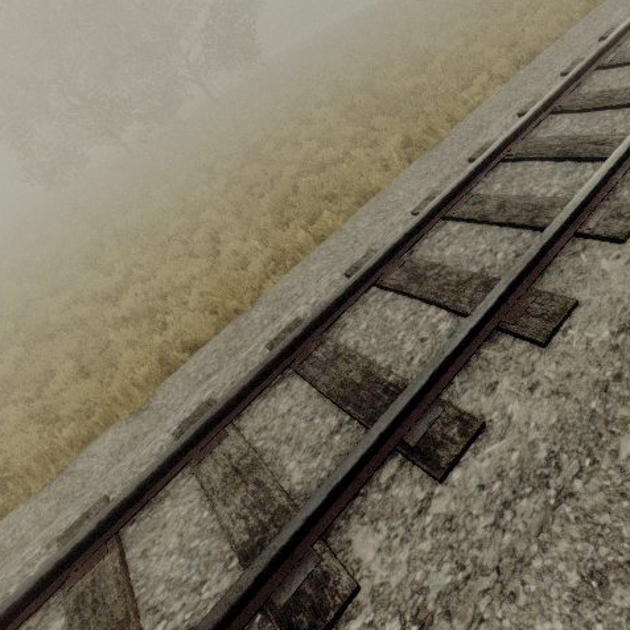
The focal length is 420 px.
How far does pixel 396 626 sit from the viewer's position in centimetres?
231

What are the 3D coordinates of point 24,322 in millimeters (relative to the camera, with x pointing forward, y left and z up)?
(11614, 7363, -146)

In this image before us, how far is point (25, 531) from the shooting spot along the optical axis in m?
4.78

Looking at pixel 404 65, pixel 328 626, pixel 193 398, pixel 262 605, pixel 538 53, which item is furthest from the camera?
pixel 404 65

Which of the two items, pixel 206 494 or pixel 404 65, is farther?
pixel 404 65

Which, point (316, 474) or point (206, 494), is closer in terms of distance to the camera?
point (316, 474)

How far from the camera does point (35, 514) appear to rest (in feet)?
16.1

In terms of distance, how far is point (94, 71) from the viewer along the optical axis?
88.4 feet

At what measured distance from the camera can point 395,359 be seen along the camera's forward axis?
362 cm

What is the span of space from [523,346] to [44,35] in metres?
30.3

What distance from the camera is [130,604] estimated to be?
321 centimetres

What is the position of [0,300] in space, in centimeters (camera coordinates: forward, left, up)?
(1564, 1072, 58)

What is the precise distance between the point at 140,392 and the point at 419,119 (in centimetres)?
720

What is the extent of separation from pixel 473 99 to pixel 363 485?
8.47 metres

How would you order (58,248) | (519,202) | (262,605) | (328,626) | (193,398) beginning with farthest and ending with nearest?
(58,248), (193,398), (519,202), (262,605), (328,626)

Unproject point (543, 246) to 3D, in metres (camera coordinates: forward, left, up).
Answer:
(3.35, -1.92, 0.58)

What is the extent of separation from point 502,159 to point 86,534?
18.8 feet

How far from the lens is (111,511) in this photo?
12.2 ft

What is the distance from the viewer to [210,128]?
2195 cm

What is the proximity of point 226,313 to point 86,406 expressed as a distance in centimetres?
230

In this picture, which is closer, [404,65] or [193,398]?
[193,398]

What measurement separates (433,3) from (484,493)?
23695mm

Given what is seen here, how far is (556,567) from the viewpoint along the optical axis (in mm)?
2210
